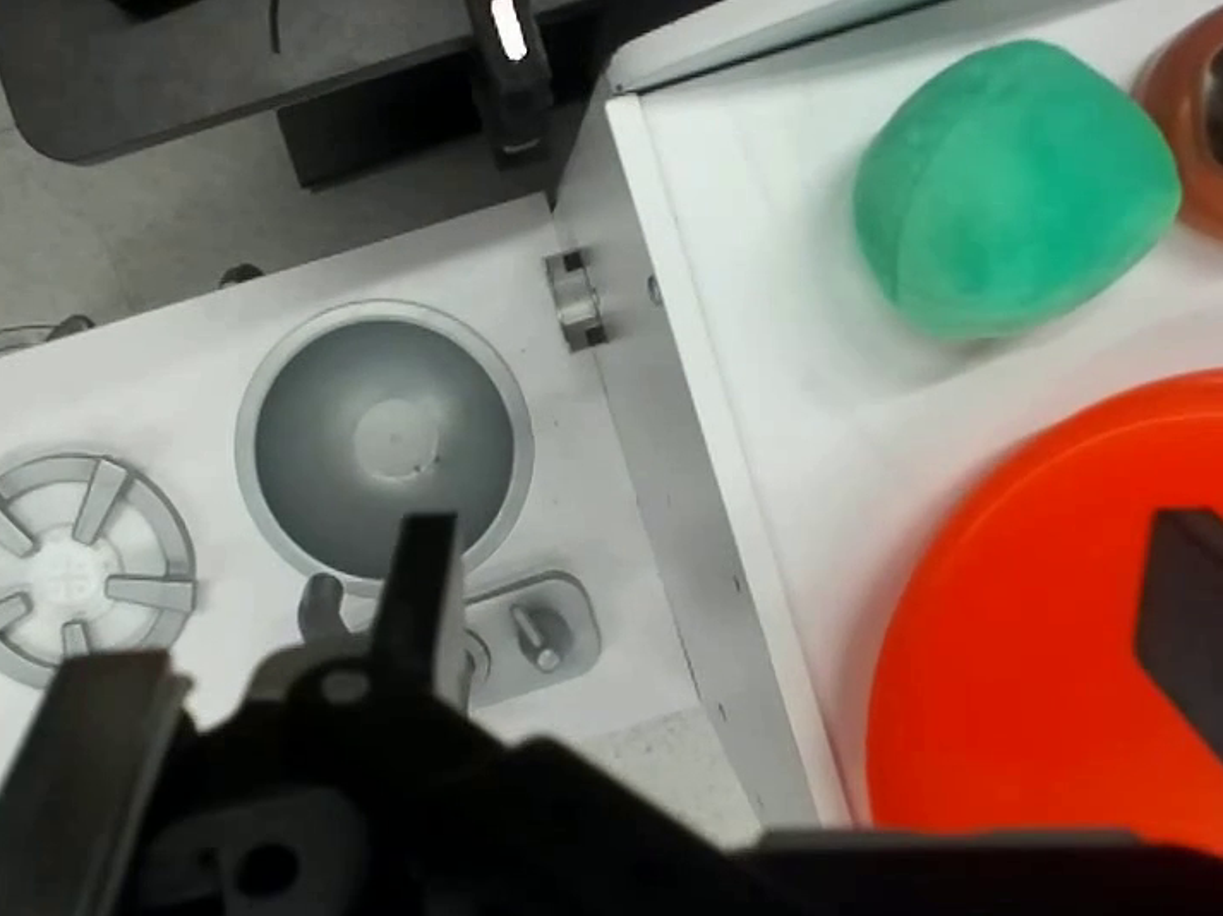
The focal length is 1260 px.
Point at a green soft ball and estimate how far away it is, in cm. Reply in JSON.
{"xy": [1011, 192], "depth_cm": 25.9}
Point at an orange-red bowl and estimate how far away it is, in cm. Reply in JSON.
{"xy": [1078, 611], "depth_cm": 32.0}
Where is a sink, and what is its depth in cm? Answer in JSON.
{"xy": [385, 441], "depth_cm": 73.1}
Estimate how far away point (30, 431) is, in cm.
69.4
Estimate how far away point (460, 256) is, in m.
0.694
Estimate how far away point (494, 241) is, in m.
0.693
